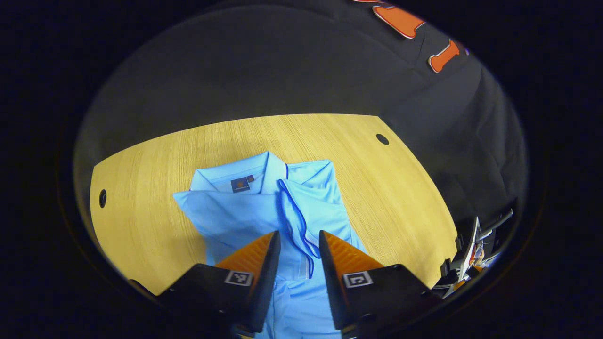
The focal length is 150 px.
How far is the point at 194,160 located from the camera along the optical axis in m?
0.240

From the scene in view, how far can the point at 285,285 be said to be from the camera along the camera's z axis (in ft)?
0.502

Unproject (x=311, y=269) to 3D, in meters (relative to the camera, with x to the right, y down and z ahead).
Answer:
(0.015, 0.159, 0.177)

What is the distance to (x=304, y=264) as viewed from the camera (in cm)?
17.9

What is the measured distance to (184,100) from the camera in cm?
18.3

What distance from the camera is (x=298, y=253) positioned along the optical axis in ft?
0.620

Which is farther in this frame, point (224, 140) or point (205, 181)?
point (224, 140)

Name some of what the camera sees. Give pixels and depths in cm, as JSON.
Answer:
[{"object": "table", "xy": [377, 188], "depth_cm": 30.5}, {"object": "shirt", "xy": [264, 207], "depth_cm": 21.8}]

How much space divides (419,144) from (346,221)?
50.3 centimetres

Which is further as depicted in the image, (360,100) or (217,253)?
(360,100)

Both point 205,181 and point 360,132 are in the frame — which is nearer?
point 205,181

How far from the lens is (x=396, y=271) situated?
0.057m

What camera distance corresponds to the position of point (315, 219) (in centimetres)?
22.6

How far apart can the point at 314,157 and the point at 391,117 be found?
0.469 m

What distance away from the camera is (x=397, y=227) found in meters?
0.254

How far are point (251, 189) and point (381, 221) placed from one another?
0.837 ft

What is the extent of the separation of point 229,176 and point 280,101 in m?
0.220

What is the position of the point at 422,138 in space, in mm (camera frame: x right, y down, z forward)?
(481, -157, 439)
